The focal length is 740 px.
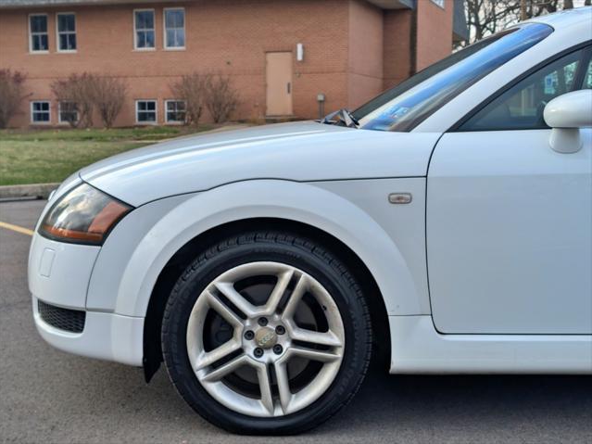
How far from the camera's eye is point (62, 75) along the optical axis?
28.9 metres

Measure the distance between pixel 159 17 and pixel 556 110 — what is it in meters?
26.9

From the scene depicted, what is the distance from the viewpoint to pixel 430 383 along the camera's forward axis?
3639 mm

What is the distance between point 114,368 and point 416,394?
1556 mm

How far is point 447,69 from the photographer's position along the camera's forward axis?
3340 millimetres

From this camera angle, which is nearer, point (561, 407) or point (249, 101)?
point (561, 407)

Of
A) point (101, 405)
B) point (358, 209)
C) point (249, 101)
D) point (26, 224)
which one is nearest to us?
point (358, 209)

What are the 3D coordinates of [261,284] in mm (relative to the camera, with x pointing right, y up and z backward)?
(-138, -249, -2976)

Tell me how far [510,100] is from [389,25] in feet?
93.2

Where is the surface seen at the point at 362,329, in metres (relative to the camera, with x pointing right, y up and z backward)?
(0.26, -0.42, -2.93)

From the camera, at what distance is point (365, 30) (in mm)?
28142

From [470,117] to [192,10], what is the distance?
2598 cm

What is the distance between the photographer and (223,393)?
298cm

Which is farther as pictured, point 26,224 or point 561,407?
point 26,224

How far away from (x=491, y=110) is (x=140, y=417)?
198 cm

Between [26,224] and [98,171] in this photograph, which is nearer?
[98,171]

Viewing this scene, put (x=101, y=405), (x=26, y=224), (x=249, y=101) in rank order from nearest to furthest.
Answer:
1. (x=101, y=405)
2. (x=26, y=224)
3. (x=249, y=101)

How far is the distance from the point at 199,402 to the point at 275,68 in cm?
2494

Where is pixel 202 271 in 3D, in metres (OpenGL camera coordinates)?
(-0.37, -0.19, -2.90)

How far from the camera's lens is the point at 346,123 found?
140 inches

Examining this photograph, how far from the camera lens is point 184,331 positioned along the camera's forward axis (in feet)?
9.62

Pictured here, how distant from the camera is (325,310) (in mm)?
2934

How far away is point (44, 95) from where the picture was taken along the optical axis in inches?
1143
